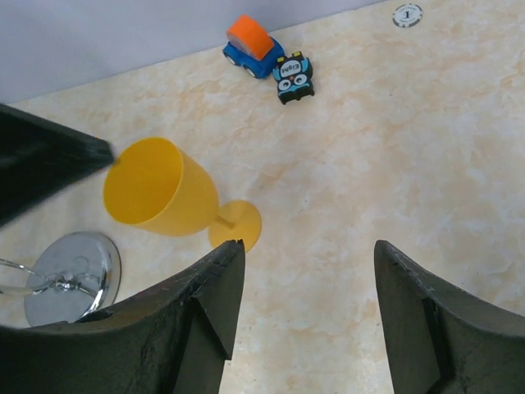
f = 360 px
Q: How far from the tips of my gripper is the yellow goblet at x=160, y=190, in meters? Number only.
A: 0.258
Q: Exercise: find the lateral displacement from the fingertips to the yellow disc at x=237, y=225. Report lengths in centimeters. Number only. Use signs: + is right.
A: -9.5
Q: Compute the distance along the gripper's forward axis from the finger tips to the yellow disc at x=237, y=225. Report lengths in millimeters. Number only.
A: 184
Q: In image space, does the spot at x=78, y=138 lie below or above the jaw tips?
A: above
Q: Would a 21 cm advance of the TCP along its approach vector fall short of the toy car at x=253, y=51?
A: yes
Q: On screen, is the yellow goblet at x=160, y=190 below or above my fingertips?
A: above
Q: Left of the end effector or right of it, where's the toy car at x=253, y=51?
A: left
